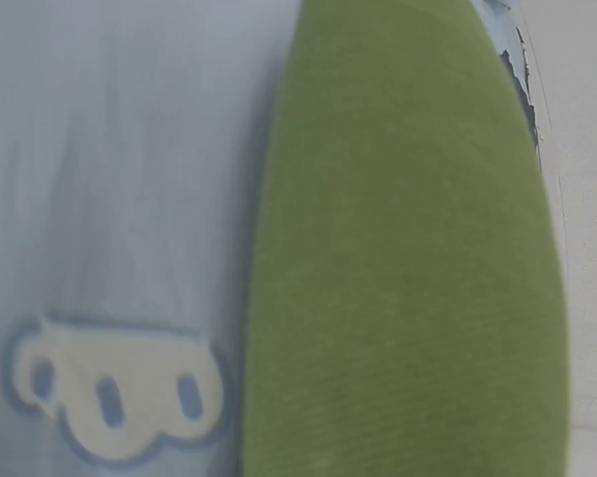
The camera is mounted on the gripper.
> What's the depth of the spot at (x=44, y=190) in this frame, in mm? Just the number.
74
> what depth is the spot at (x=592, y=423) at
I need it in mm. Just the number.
535
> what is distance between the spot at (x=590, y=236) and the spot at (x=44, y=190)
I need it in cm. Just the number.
93.4
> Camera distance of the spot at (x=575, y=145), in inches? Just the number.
28.4
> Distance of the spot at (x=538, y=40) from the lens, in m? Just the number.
0.836
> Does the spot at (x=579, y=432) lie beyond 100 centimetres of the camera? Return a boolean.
false
